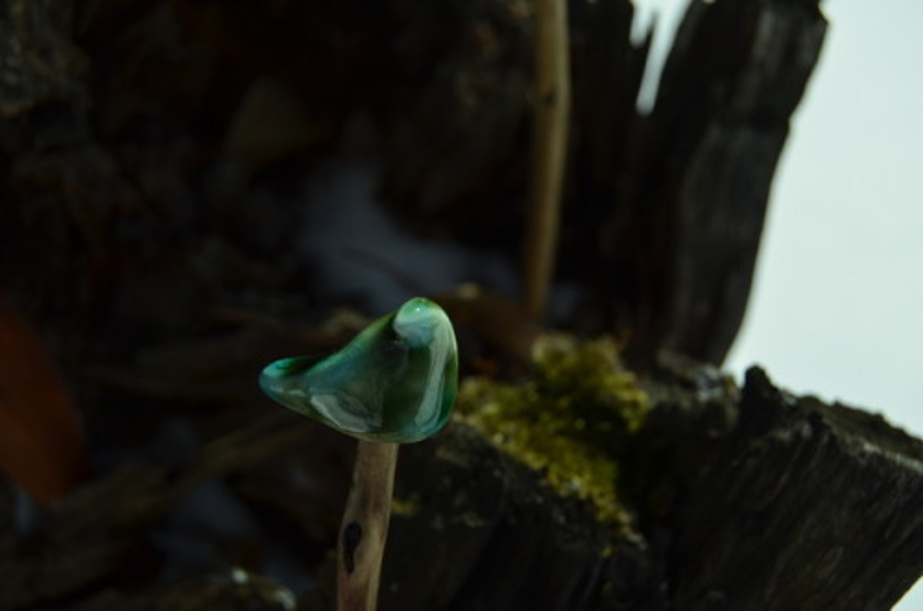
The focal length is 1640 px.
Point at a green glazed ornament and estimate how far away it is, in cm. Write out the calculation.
Position in the image: (377, 377)
Opposite edges: (274, 399), (456, 359)
Span in pixels = √((456 − 274)² + (399 − 359)²) = 186 px
Real span ≈ 2.9 cm
Depth = focal length × real span / span in pixels = 1640 × 2.9 / 186 = 25.6 cm
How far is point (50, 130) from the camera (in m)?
0.38
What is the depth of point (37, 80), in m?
0.35
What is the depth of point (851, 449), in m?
0.30
